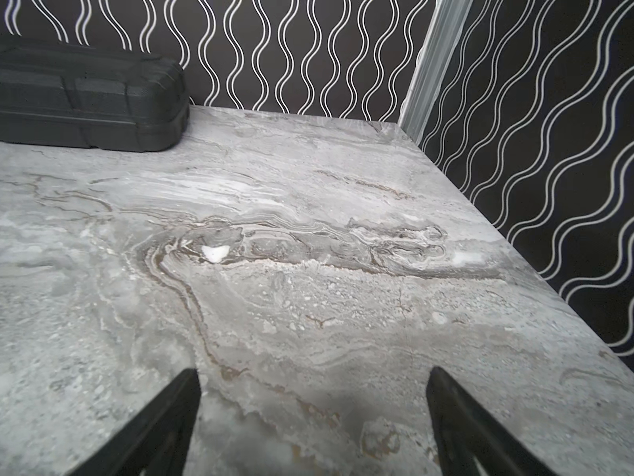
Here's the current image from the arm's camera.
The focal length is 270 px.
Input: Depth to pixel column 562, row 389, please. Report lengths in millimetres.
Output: 175mm
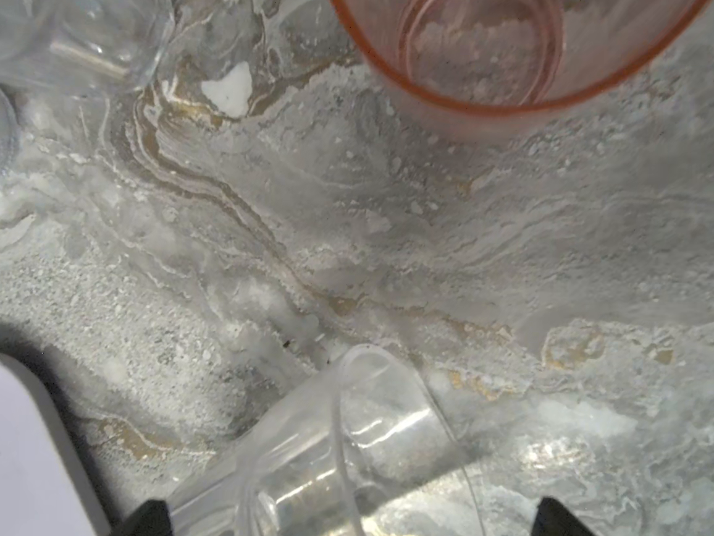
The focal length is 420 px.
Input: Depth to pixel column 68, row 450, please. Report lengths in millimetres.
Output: 184mm
